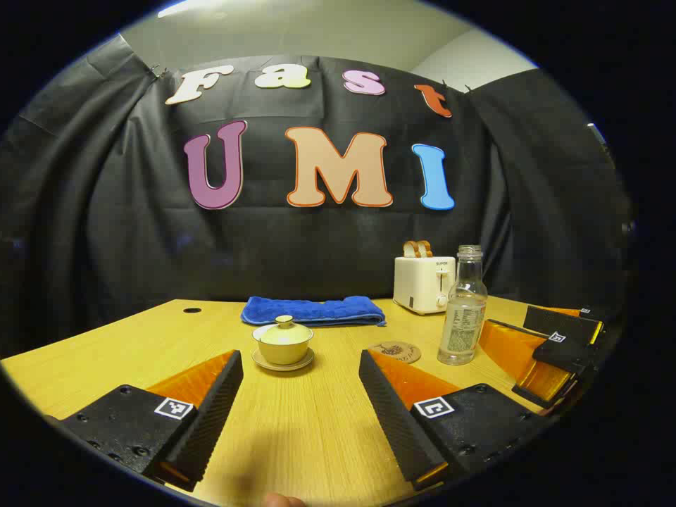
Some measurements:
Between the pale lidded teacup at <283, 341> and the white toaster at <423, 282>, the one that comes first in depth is the pale lidded teacup.
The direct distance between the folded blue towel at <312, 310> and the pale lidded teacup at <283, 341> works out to 8.5 in.
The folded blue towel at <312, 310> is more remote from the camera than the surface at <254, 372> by 8.9 in.
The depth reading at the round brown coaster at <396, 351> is 12.7 in.
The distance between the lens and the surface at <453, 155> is 29.1 in.
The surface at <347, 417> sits 6.4 in from the camera.
